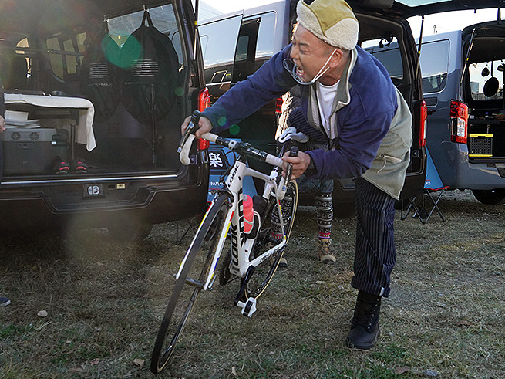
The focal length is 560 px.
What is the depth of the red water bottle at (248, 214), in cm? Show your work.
Edge pixels: (246, 194), (248, 234)
Actual span ≈ 18.9 cm
Apparent span = √((248 - 246)² + (234 - 194)²) = 40 px
Depth = focal length × actual span / apparent span = 560 × 18.9 / 40 = 264.6 cm
